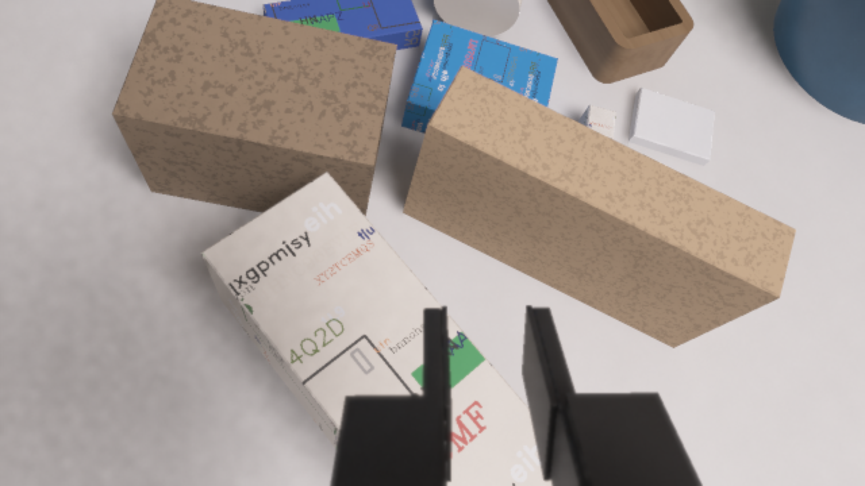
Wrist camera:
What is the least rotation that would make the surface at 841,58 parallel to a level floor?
77 degrees
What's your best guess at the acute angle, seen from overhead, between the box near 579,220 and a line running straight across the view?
25 degrees
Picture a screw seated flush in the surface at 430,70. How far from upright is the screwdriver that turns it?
0 degrees
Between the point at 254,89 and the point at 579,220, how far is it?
15.6 centimetres
